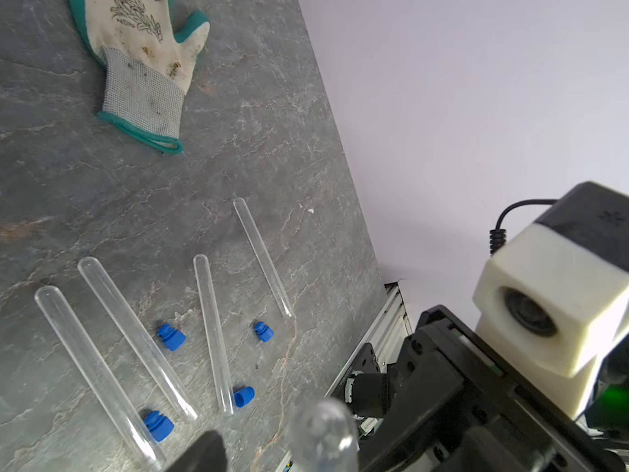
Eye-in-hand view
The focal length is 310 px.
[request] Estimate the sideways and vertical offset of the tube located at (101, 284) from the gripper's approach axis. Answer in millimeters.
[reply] left: 178 millimeters, down: 25 millimeters
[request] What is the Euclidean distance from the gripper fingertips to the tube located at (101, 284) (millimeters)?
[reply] about 230 millimeters
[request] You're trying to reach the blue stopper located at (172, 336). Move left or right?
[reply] left
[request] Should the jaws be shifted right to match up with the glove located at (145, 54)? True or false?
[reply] false
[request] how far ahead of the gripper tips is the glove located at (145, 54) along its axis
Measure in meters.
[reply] about 0.273 meters
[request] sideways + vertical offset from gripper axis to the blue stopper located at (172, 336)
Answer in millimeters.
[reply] left: 139 millimeters, down: 76 millimeters
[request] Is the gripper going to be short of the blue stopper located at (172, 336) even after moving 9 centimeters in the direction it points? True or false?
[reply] true
